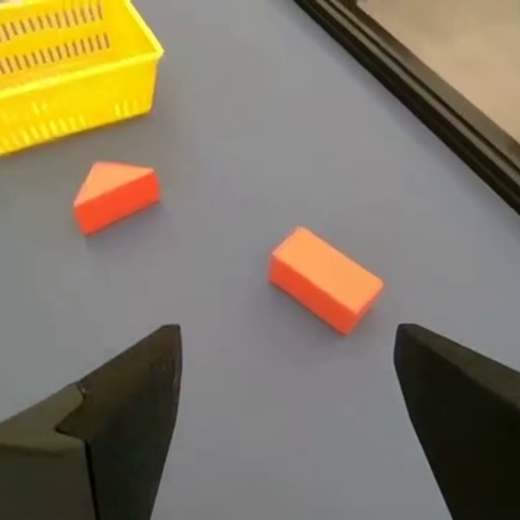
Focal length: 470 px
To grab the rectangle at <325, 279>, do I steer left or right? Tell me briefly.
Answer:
Going by the photo, right.
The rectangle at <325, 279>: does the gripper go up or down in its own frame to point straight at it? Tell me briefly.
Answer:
It's down.
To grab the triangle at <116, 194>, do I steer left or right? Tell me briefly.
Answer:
Going by the photo, left.
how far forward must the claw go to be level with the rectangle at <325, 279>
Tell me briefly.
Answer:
6 in or so.
